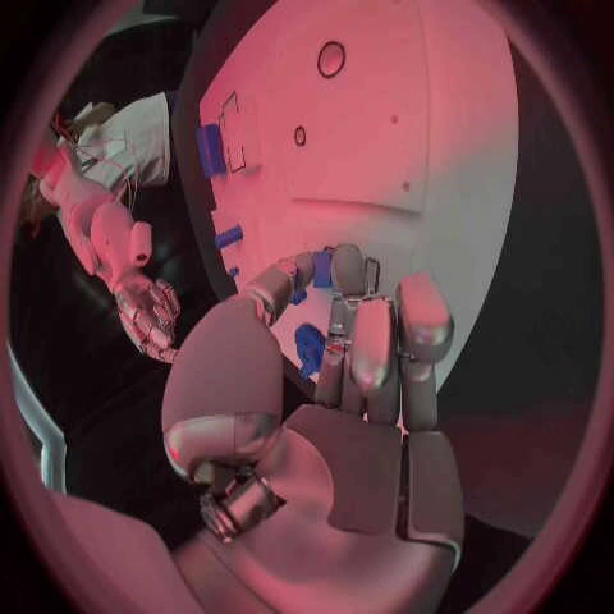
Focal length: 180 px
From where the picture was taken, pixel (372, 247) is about 11 cm away.
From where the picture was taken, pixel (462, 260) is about 8 cm away.
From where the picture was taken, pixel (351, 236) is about 12 cm away.
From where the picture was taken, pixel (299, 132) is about 11 cm away.
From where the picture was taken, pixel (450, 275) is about 8 cm away.
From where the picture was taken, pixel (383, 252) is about 11 cm away.
